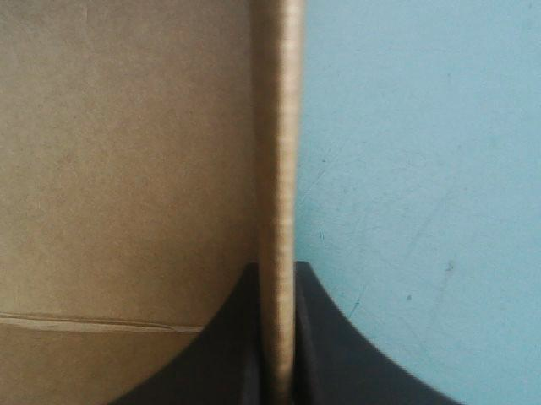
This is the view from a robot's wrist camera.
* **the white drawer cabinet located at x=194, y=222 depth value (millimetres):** Can't see any white drawer cabinet.
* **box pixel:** x=128, y=168
